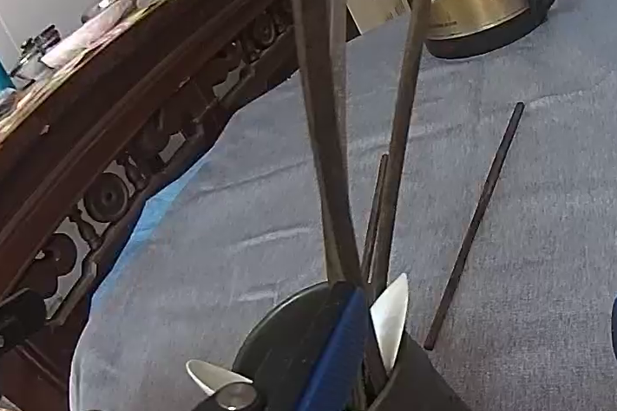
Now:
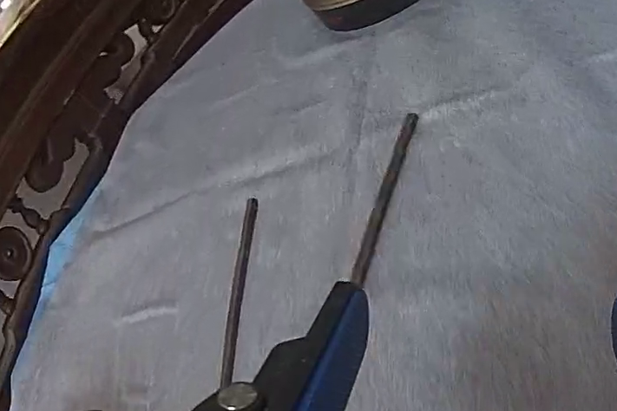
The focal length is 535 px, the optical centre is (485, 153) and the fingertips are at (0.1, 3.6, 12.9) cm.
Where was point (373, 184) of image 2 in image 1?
[494, 142]
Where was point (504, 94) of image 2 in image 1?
[588, 92]
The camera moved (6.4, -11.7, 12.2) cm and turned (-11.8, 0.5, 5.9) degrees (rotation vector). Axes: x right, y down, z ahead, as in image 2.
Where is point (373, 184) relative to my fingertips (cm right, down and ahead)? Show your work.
Match in image 1: (494, 142)
Lens distortion: small
Without the rotation = (494, 142) rotated by (11.8, -0.5, -5.9) degrees = (483, 29)
Parallax in y = 29 - 184 = -155 px
Pixels from centre = 29 - 153 = -124 px
Depth = (focal length * move down - pixels from centre * move ahead) / parallax = (535 * (-11.7) - (-124) * 12.2) / (-155) = (-6259.5 - (-1512.8)) / (-155) = -4746.7 / (-155) = 30.6 cm
Right of the camera = (x - centre x) * depth / focal length = (373 - 485) * 30.6 / 535 = -6.4 cm
Down from the camera = (y - centre y) * depth / focal length = (184 - 153) * 30.6 / 535 = 1.8 cm
Offset = (right, down, depth) - fingertips = (-6.4, 1.8, 30.6) - (0.1, 3.6, 12.9) = (-6.5, -1.8, 17.7) cm
Is that point where the fingertips would close? no
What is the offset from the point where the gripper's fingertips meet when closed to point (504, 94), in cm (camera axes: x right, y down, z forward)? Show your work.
Match in image 1: (588, 92)
Lens distortion: small
Without the rotation = (588, 92) rotated by (11.8, -0.5, -5.9) degrees = (575, -34)
Parallax in y = -34 - 94 = -128 px
Pixels from centre = -34 - 153 = -187 px
Depth = (focal length * move down - pixels from centre * move ahead) / parallax = (535 * (-11.7) - (-187) * 12.2) / (-128) = (-6259.5 - (-2281.4)) / (-128) = -3978.1 / (-128) = 31.1 cm
Right of the camera = (x - centre x) * depth / focal length = (504 - 485) * 31.1 / 535 = 1.1 cm
Down from the camera = (y - centre y) * depth / focal length = (94 - 153) * 31.1 / 535 = -3.4 cm
Offset = (right, down, depth) - fingertips = (1.1, -3.4, 31.1) - (0.1, 3.6, 12.9) = (1.0, -7.0, 18.2) cm
Is that point where the fingertips would close? no
